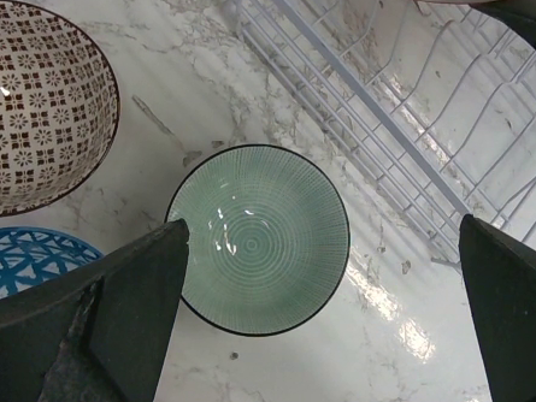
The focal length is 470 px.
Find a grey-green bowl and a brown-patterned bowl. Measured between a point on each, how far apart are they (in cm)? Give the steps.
Grey-green bowl: at (265, 217), depth ≈ 32.5 cm
Brown-patterned bowl: at (27, 98), depth ≈ 28.9 cm
Difference in the image plane ≈ 16.3 cm
Depth difference = 32.5 − 28.9 = 3.6 cm
Straight-line distance = √(difference in the image plane² + depth difference²) = √(16.3² + 3.6²) = 16.7 cm
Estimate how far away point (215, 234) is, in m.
0.318
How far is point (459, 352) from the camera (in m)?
0.377
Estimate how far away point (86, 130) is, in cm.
29.0
